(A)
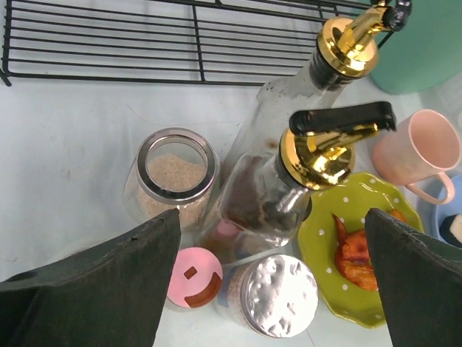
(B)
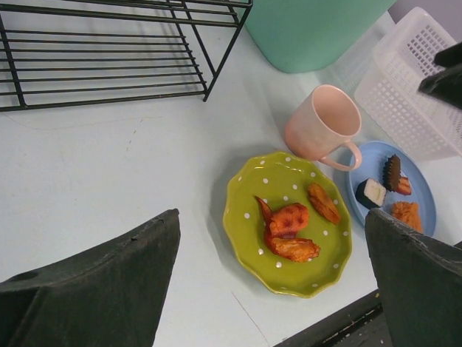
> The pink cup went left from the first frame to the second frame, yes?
Yes.
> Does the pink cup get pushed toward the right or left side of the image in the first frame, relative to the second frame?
Right.
